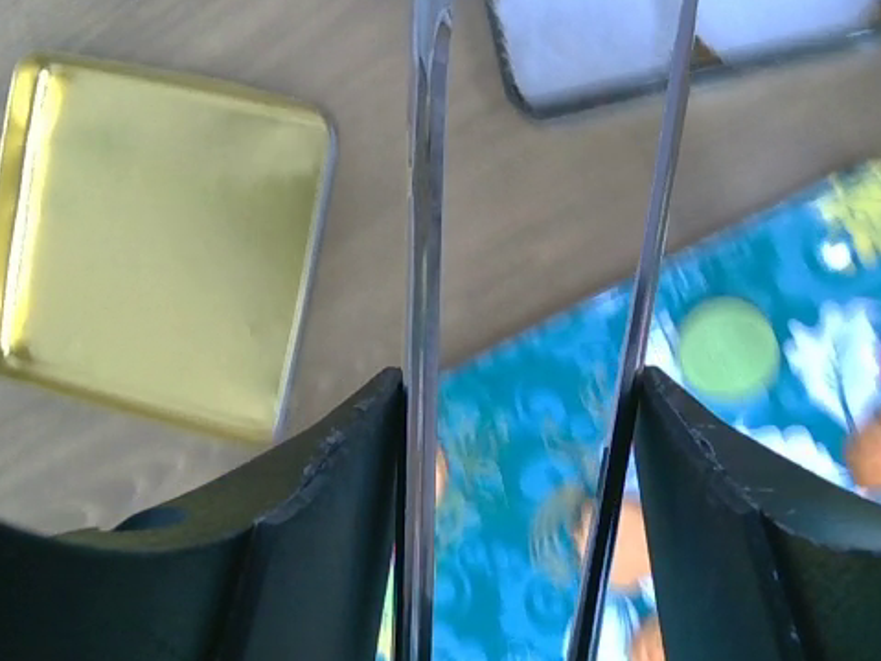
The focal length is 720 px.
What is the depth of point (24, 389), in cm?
39.2
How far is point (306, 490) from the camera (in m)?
0.085
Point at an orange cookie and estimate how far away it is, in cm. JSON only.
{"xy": [629, 558], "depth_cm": 33.4}
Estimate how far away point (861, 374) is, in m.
0.328
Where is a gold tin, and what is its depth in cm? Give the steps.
Location: (160, 199)
Endpoints: (117, 405), (183, 75)
Apparent size = √((183 − 117)² + (405 − 75)²) = 337 px
True size ≈ 17.8 cm
Distance from the camera = focal length × true size ÷ apparent size = 720 × 17.8 ÷ 337 = 38.0 cm
